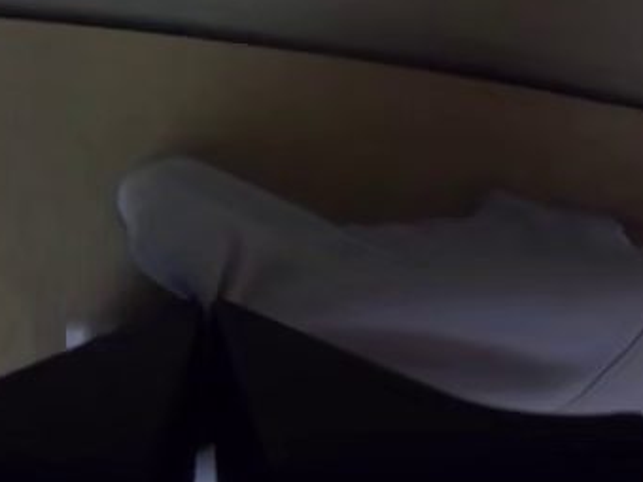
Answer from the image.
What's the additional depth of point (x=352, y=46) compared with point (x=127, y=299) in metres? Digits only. 0.09
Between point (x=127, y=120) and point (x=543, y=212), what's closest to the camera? point (x=127, y=120)
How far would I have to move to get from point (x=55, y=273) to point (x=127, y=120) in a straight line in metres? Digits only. 0.07
